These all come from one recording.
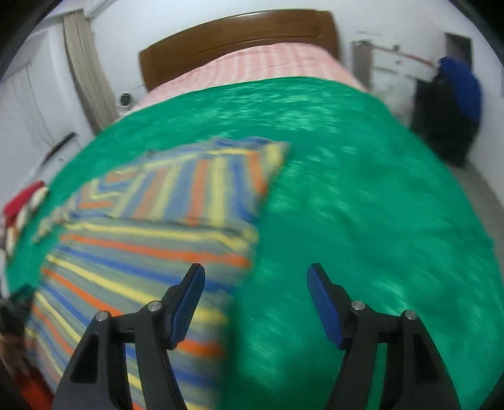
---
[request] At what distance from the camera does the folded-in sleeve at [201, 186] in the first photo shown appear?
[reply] Roughly 9.7 inches.
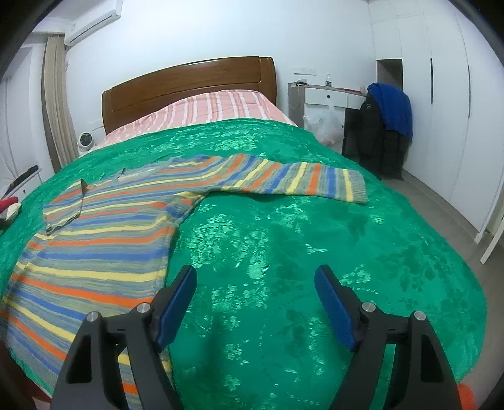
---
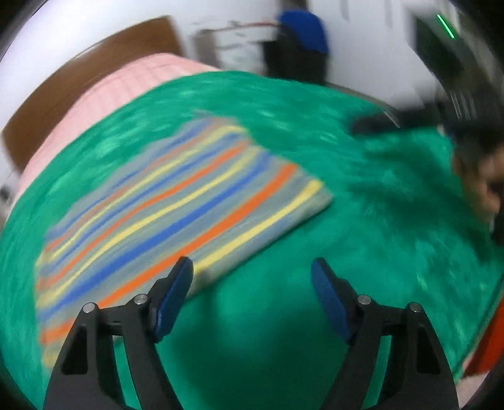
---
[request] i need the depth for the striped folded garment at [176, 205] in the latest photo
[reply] Roughly 7.6 inches.
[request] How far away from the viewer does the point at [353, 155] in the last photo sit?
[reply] Roughly 8.0 inches.
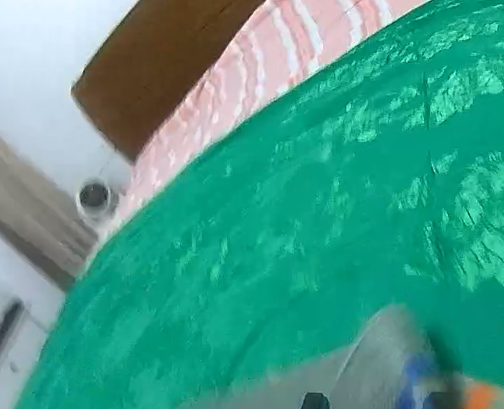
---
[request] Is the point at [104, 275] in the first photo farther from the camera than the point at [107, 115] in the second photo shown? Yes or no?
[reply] No.
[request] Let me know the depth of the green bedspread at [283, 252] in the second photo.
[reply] Roughly 7.3 inches.
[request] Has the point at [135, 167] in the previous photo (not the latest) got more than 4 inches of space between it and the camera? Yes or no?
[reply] Yes.
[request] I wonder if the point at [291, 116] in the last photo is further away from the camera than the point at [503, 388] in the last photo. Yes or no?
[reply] Yes.
